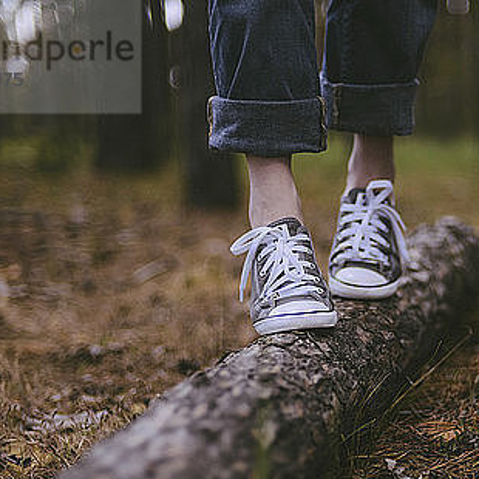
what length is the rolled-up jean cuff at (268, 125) 13.6 centimeters.
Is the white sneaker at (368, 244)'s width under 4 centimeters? No.
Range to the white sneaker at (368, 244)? 125.7 centimeters.
